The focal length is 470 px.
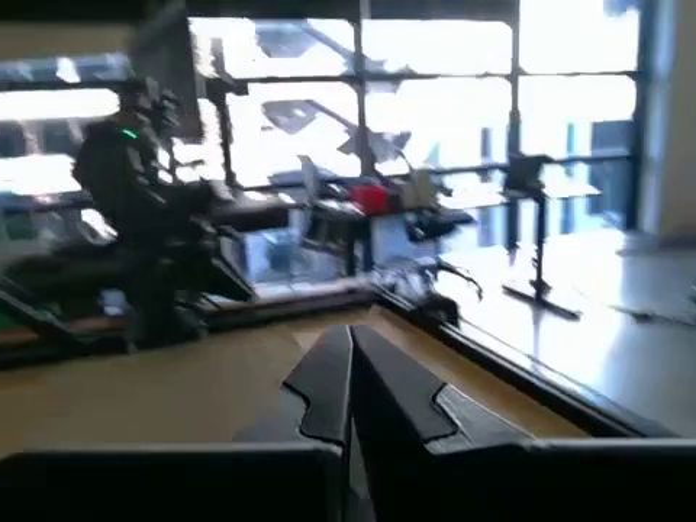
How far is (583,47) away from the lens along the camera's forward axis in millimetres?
3880

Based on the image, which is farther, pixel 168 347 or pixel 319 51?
pixel 319 51

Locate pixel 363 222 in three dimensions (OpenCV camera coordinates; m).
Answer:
(0.090, -0.251, 3.121)

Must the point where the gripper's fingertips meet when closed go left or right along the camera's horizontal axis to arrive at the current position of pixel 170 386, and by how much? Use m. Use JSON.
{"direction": "left", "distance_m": 0.221}

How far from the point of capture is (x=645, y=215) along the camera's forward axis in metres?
4.20

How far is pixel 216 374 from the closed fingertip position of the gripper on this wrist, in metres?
0.53

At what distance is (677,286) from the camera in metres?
3.40

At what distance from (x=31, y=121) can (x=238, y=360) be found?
10.008ft

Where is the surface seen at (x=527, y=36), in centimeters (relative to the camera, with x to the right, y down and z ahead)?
(135.8, -171.6, 372.6)

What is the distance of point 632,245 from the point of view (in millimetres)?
4190

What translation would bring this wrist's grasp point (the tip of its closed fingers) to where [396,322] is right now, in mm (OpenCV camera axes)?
(75, 79, 646)

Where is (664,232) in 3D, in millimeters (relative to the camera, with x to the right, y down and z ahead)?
(2625, -234, 4156)

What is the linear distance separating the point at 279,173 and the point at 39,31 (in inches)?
69.08

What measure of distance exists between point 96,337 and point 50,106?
2.86 metres

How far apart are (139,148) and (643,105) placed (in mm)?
4598

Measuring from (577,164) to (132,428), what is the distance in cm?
430.6

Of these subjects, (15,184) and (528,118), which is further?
(528,118)

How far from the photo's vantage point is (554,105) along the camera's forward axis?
391.6 cm

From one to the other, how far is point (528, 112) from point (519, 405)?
3815mm

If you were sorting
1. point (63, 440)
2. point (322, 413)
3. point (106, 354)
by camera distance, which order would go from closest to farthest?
point (322, 413) → point (63, 440) → point (106, 354)

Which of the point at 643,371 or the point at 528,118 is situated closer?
the point at 643,371

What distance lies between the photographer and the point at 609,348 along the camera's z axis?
2655 mm

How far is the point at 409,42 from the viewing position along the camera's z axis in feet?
11.43

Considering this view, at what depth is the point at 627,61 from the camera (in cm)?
401.9

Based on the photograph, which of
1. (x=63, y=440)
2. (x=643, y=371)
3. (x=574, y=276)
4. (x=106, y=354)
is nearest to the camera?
(x=63, y=440)

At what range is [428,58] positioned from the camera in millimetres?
3551

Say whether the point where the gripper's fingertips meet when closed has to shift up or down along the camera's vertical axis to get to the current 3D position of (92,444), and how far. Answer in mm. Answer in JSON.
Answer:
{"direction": "down", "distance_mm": 165}
